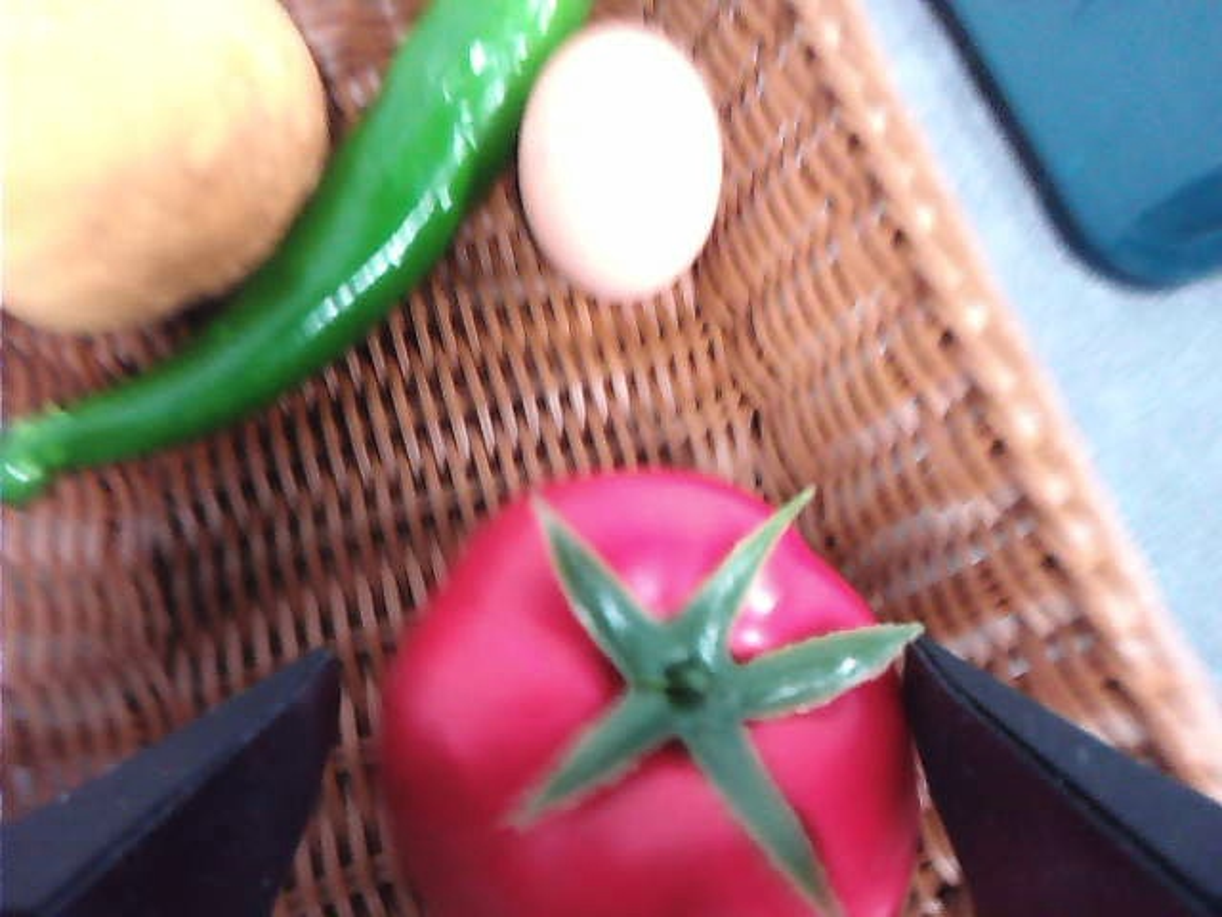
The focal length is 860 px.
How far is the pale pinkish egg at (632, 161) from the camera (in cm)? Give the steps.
Actual size ≈ 4.4 cm
Endpoints: (518, 161), (722, 161)
Size in pixels = 722 - 518 = 204 px
Depth = focal length * actual size / size in pixels = 860 * 4.4 / 204 = 18.5 cm
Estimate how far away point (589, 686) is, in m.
0.11
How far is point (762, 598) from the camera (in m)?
0.12
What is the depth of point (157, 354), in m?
0.19
